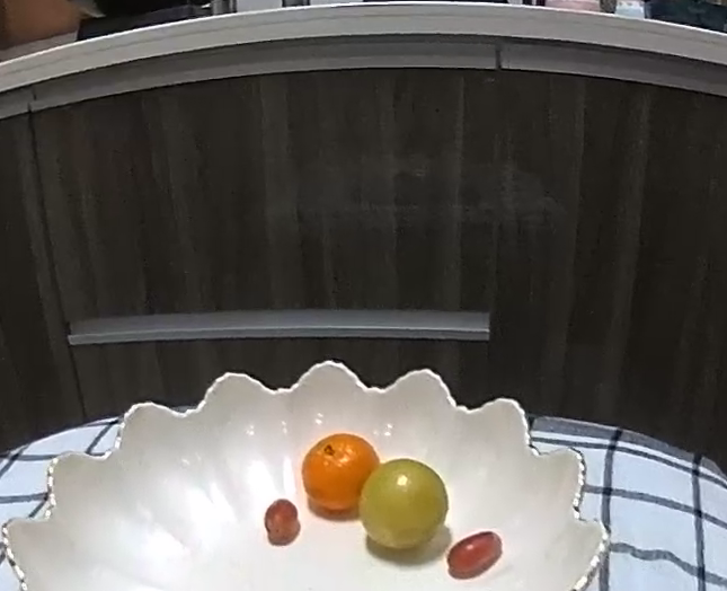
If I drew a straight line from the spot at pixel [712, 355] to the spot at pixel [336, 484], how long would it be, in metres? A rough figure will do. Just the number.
0.67
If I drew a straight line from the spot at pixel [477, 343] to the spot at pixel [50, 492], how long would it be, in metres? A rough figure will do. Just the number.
0.63
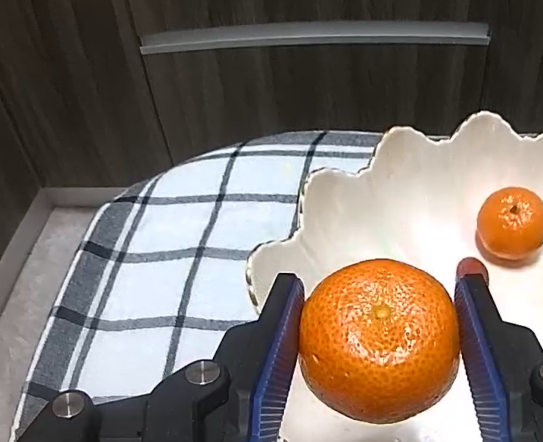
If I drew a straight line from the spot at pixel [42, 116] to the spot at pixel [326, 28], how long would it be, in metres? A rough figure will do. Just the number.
0.62
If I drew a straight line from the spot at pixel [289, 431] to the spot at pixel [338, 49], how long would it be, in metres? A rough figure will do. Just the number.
0.64
